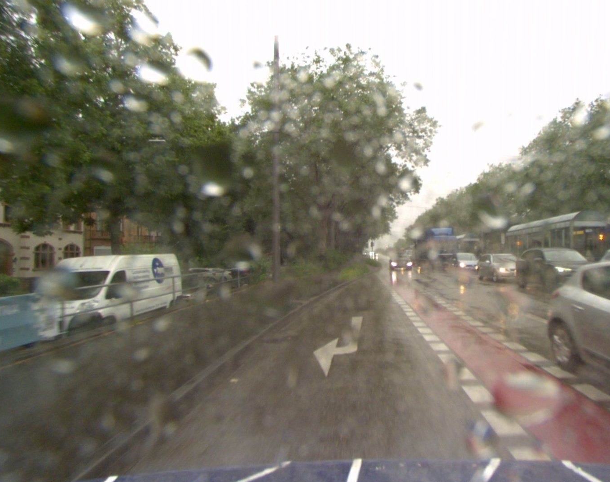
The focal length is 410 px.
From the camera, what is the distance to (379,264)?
45719 millimetres

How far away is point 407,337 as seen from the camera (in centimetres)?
778

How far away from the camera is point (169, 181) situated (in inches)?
989

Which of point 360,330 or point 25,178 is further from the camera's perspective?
point 25,178

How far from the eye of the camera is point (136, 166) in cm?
2216

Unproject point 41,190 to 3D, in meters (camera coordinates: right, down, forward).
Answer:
(-7.78, -1.48, 13.61)

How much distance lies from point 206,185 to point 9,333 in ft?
65.6

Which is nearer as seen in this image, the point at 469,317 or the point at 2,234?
the point at 469,317

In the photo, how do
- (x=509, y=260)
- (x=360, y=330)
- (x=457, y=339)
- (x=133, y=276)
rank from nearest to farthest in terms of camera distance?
(x=457, y=339)
(x=360, y=330)
(x=133, y=276)
(x=509, y=260)

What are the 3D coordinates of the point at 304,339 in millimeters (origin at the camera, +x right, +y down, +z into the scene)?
(52, 1969, 8170)

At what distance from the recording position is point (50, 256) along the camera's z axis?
38.8 m

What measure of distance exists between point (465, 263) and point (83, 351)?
79.4 feet

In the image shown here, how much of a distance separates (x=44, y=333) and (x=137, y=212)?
673 inches

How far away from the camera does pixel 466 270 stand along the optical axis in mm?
25945

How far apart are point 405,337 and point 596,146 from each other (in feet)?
148

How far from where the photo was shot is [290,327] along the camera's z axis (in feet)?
30.7

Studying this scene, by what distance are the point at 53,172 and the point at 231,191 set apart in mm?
19795

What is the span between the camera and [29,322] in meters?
6.44

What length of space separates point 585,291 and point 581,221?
49.6 ft

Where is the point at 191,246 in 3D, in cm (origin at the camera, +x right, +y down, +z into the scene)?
(-862, 49, 3393)

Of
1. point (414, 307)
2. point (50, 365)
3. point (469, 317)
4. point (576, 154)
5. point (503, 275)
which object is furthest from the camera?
point (576, 154)

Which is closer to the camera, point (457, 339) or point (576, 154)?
point (457, 339)

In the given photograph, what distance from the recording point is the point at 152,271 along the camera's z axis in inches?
564
